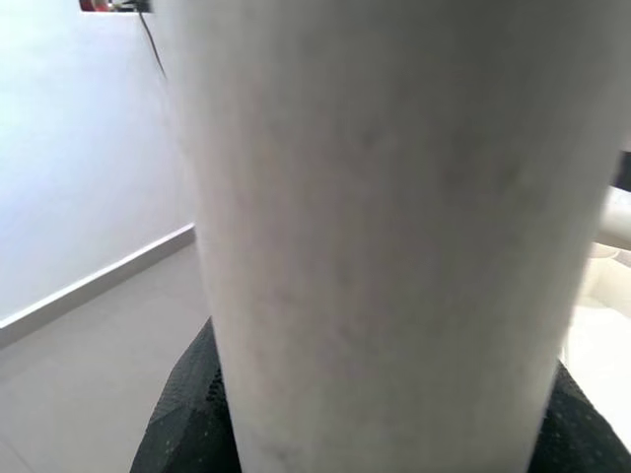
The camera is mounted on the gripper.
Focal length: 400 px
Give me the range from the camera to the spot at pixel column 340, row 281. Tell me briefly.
In camera coordinates, the spot at pixel column 340, row 281 has a depth of 0.049 m.
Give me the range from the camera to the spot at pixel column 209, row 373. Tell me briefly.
In camera coordinates, the spot at pixel column 209, row 373 has a depth of 0.068 m.
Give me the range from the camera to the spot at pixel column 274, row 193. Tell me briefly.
In camera coordinates, the spot at pixel column 274, row 193 has a depth of 0.047 m.
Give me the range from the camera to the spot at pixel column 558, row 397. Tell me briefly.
In camera coordinates, the spot at pixel column 558, row 397 has a depth of 0.065 m.
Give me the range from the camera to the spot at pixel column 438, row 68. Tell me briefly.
In camera coordinates, the spot at pixel column 438, row 68 has a depth of 0.039 m.
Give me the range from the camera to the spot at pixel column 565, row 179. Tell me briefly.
In camera coordinates, the spot at pixel column 565, row 179 has a depth of 0.045 m.
